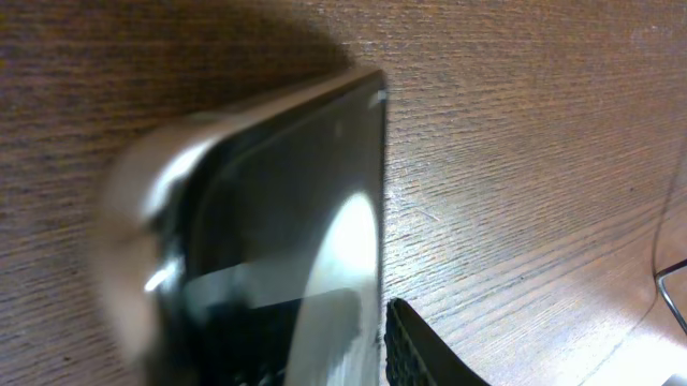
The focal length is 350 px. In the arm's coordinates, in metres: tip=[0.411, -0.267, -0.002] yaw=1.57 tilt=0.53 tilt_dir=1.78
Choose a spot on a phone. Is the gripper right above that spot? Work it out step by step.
Phone: at (237, 246)
Going straight down, the gripper lands at: (338, 314)
Offset right in the image ~ -0.026 m
Offset up in the image ~ 0.029 m
Image right, in the arm's axes = (cos(yaw), sin(yaw)) = (cos(1.57), sin(1.57)) = (0.001, 1.000)
Image up, in the arm's axes = (-sin(yaw), cos(yaw)) = (-1.000, 0.001)
Move = offset right * image right + offset up * image up = -0.026 * (0.001, 1.000) + 0.029 * (-1.000, 0.001) = (-0.029, -0.026) m
Goal = tip + move = (0.411, -0.267) + (-0.029, -0.026) = (0.382, -0.293) m
Distance to move = sqrt((-0.029)**2 + (-0.026)**2) = 0.039 m
Lined up (within 0.02 m)? 0.039 >= 0.02, so no
